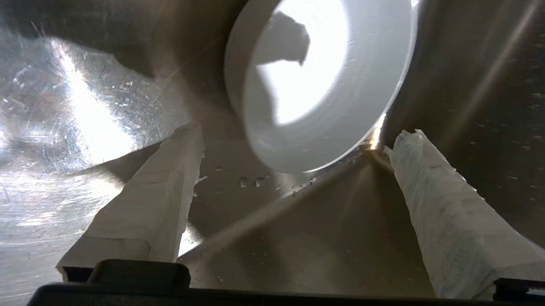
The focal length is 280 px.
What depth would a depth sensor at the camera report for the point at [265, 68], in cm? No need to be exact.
18

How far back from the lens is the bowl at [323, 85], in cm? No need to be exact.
20

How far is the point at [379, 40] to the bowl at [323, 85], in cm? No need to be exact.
5

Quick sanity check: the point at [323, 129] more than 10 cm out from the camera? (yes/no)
Yes

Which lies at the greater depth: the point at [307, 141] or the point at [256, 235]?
point at [256, 235]

